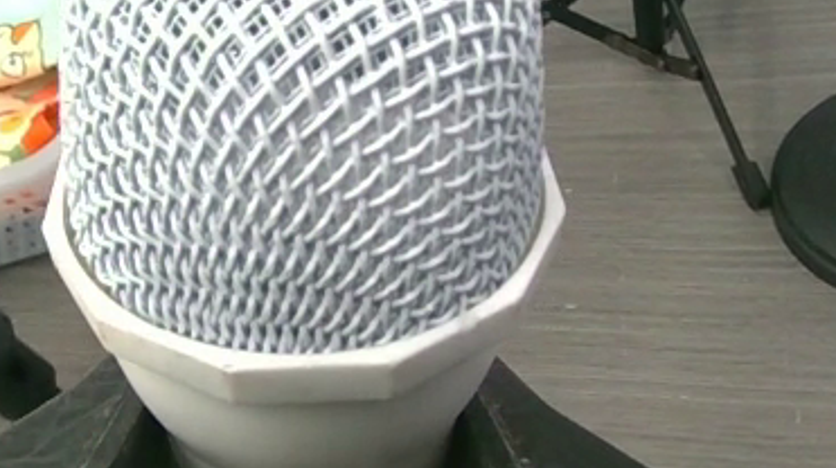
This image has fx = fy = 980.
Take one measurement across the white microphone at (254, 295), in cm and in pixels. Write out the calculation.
Physical span ≈ 4.0 cm
Edge pixels: (75, 295), (526, 295)
Span in pixels = 526 - 75 = 451 px
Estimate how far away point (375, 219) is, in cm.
7.8
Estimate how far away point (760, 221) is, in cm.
42.9
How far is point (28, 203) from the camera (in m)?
0.494
